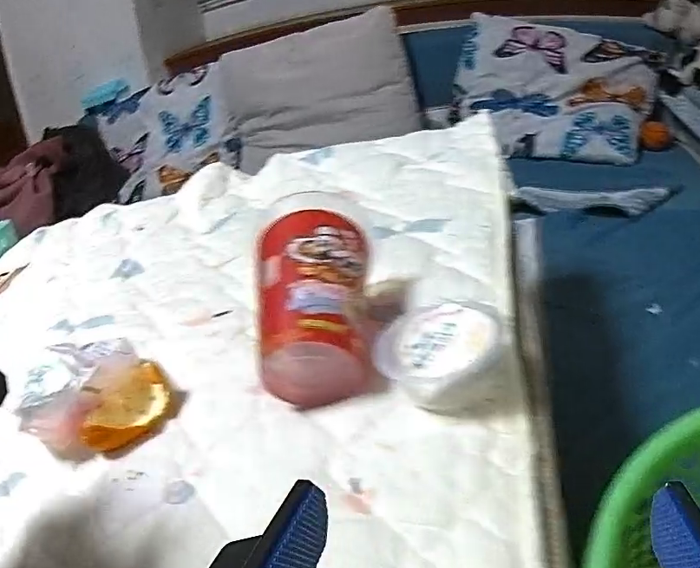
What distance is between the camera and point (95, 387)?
0.317 m

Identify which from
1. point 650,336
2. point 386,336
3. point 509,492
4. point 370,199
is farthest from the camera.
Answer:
point 650,336

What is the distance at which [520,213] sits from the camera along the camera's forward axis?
3.597 ft

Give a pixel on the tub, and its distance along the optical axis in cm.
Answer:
[446,355], 27.7 cm

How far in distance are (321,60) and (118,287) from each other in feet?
4.088

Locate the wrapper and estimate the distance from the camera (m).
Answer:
(86,389), 0.313 m

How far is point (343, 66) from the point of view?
1.537m

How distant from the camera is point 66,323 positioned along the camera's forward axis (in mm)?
488

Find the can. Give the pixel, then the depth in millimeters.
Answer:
(311,311), 283 millimeters

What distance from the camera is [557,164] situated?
51.60 inches

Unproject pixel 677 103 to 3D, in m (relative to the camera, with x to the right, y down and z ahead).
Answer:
(0.888, -0.552, 1.258)

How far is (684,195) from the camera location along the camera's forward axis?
1.043 meters

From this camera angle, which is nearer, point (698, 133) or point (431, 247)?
point (431, 247)

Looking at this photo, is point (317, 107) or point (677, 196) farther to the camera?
point (317, 107)

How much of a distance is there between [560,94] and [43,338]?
1.393 m

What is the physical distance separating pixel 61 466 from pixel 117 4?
207.4 centimetres

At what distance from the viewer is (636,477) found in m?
0.241

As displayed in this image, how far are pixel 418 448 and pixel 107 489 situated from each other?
0.637ft

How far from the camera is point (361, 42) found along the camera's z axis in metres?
1.513

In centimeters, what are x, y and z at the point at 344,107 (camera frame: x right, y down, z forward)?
(-3.5, -53.2, 156.1)
